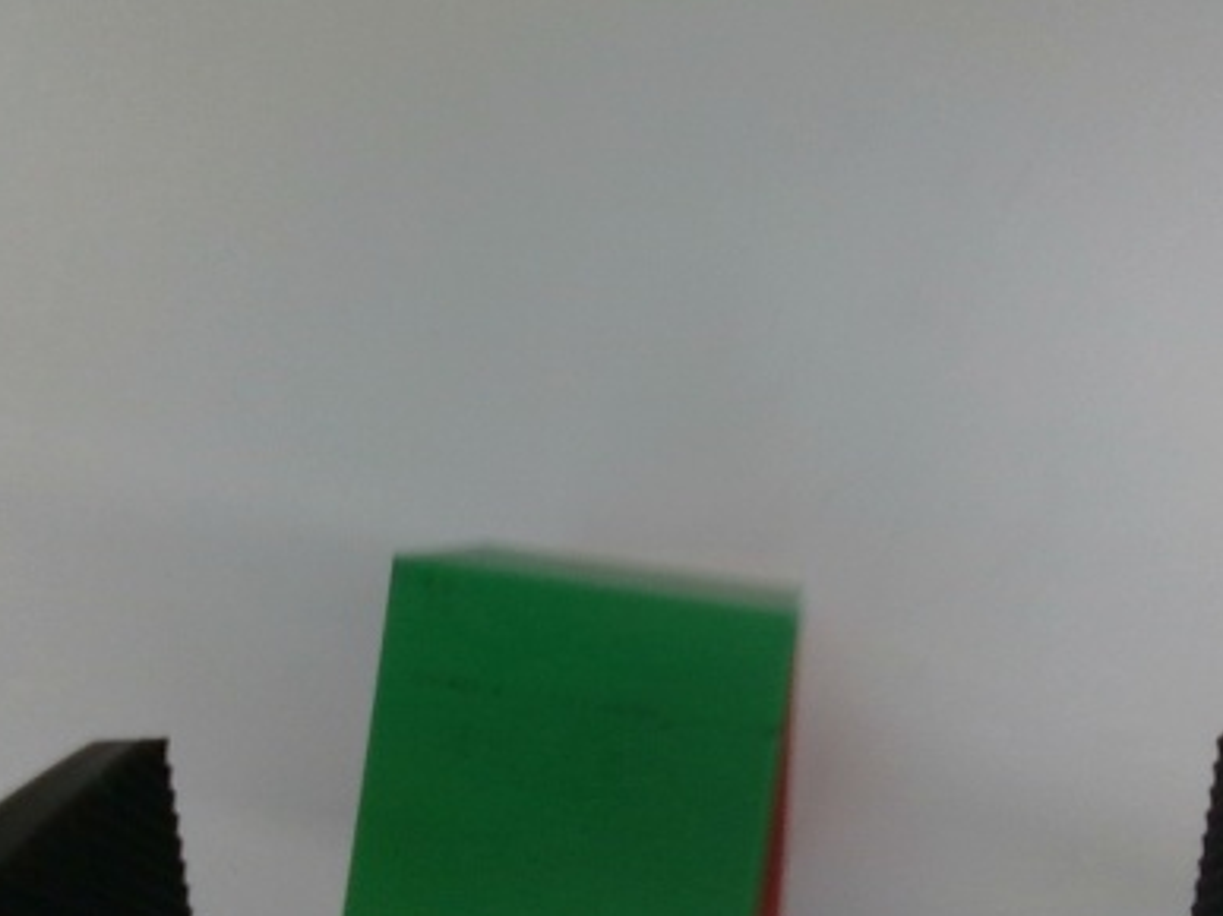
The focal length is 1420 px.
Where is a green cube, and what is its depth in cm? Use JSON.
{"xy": [583, 687], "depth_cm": 16.2}
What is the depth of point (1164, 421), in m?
0.252
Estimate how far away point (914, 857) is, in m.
0.252
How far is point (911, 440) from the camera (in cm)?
25.6
